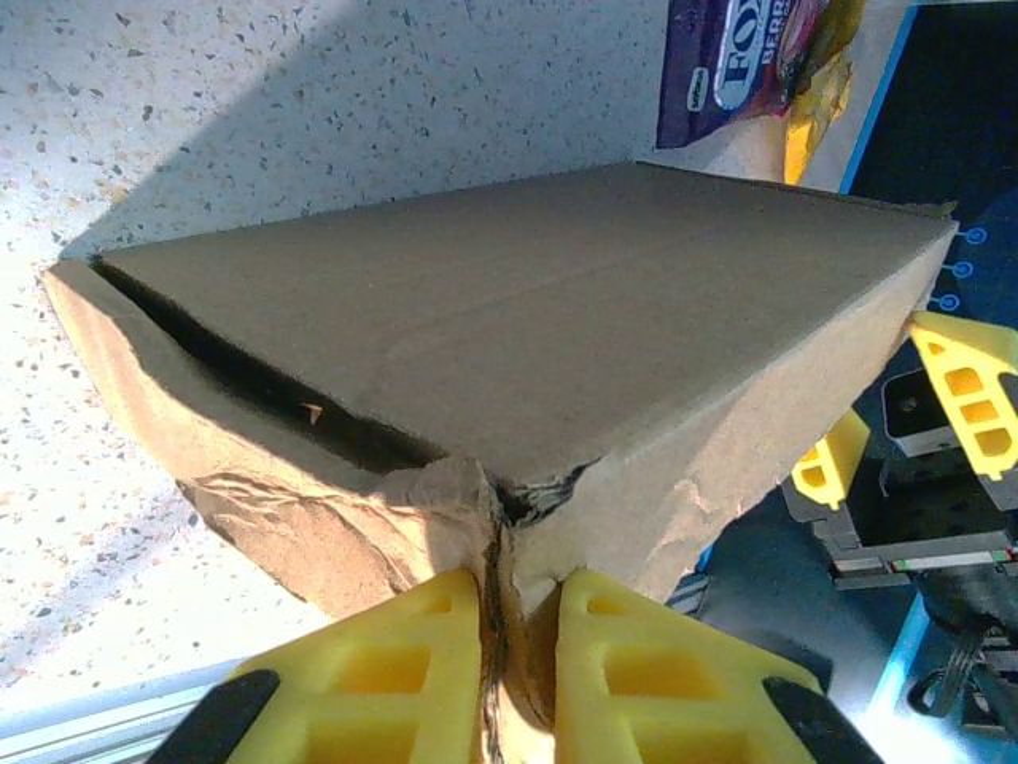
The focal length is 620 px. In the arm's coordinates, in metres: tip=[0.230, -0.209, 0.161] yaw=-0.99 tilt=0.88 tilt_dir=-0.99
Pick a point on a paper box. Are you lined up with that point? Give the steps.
Paper box: pixel (525, 319)
Spot straight below the gripper: (124, 344)
Gap right in the picture ≈ 0.040 m
Gap up in the picture ≈ 0.026 m
Picture right, in the arm's axes = (cos(yaw), sin(yaw)) = (cos(-0.99), sin(-0.99)) = (0.549, -0.836)
Picture up, in the arm's axes = (-sin(yaw), cos(yaw)) = (0.836, 0.549)
Move = gap right * picture right + gap up * picture up = 0.040 * (0.549, -0.836) + 0.026 * (0.836, 0.549) = (0.044, -0.019) m
New position = tip + move = (0.230, -0.209) + (0.044, -0.019) = (0.274, -0.228) m
Distance to move = sqrt(0.044^2 + (-0.019)^2) = 0.048 m
Lined up (within 0.02 m)? 0.048 >= 0.02, so no
